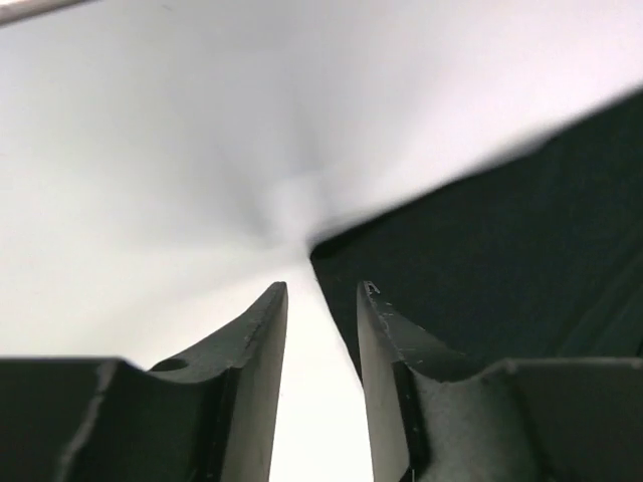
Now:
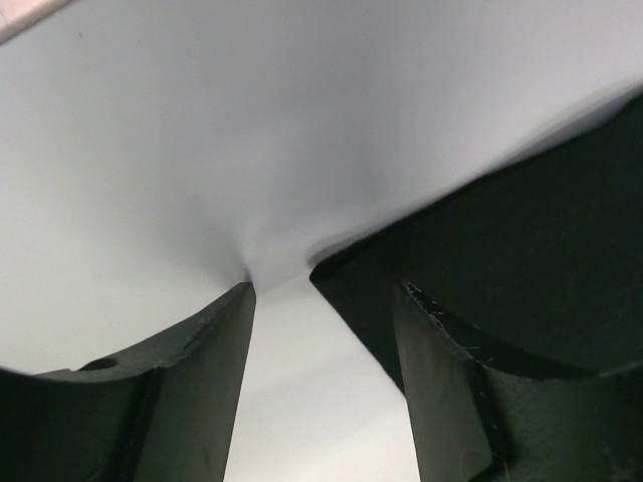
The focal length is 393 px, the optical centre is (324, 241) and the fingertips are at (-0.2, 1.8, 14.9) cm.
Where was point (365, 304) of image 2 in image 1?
[349, 291]
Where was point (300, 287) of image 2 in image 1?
[301, 268]
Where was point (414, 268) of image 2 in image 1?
[384, 264]
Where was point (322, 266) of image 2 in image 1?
[319, 248]
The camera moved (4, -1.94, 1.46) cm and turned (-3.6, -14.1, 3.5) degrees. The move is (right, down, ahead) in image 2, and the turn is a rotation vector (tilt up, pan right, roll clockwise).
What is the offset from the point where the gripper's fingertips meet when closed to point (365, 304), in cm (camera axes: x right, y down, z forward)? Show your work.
In image 1: (349, 291)
Lens distortion: small
Without the rotation = (349, 291) rotated by (3.6, 14.1, -3.5) degrees = (452, 263)
Shift in x = 452 - 365 = 87 px
Pixels from centre = 452 - 324 = 128 px
Depth = (focal length · move right - pixels from centre · move ahead) / shift = (393 · 4 - 128 · 1.46) / 87 = (1572 - 186.88) / 87 = 1385.12 / 87 = 15.9 cm
Right of the camera = (x - centre x) · depth / focal length = (365 - 324) · 15.9 / 393 = 1.7 cm
Down from the camera = (y - centre y) · depth / focal length = (304 - 241) · 15.9 / 393 = 2.5 cm
From the fingertips = (right, down, depth) - fingertips = (1.7, 2.5, 15.9) - (-0.2, 1.8, 14.9) = (1.9, 0.7, 1.0) cm
If I closed now, would that point be between the fingertips? maybe
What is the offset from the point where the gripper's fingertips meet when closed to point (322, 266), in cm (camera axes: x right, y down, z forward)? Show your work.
In image 1: (319, 248)
Lens distortion: small
Without the rotation = (319, 248) rotated by (3.6, 14.1, -3.5) degrees = (417, 220)
Shift in x = 417 - 322 = 95 px
Pixels from centre = 417 - 324 = 93 px
Depth = (focal length · move right - pixels from centre · move ahead) / shift = (393 · 4 - 93 · 1.46) / 95 = (1572 - 135.78) / 95 = 1436.22 / 95 = 15.1 cm
Right of the camera = (x - centre x) · depth / focal length = (322 - 324) · 15.1 / 393 = -0.1 cm
Down from the camera = (y - centre y) · depth / focal length = (266 - 241) · 15.1 / 393 = 1.0 cm
From the fingertips = (right, down, depth) - fingertips = (-0.1, 1.0, 15.1) - (-0.2, 1.8, 14.9) = (0.1, -0.8, 0.2) cm
If I closed now, would that point be between the fingertips? maybe
